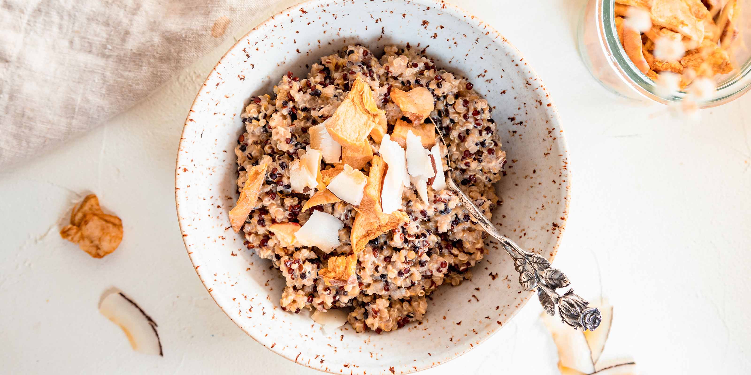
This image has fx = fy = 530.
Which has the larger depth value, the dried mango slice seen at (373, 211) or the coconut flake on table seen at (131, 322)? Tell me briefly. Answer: Probably the coconut flake on table.
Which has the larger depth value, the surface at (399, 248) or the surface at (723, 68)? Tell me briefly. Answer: Probably the surface at (723, 68).
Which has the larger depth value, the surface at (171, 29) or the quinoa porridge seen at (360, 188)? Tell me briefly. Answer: Probably the surface at (171, 29).
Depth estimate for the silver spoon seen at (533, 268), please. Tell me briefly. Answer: 0.208 metres or so.
